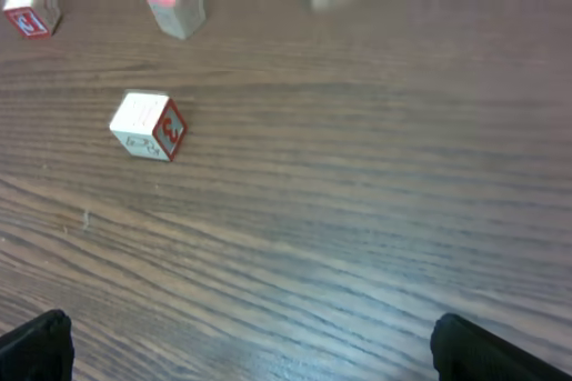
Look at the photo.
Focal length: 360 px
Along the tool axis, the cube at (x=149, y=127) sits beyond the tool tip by 13.7cm.
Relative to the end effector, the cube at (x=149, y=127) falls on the left.
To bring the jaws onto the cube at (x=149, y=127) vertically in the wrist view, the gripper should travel 2.2cm up.
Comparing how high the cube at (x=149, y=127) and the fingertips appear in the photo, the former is higher.
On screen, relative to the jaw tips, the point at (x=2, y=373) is lower.
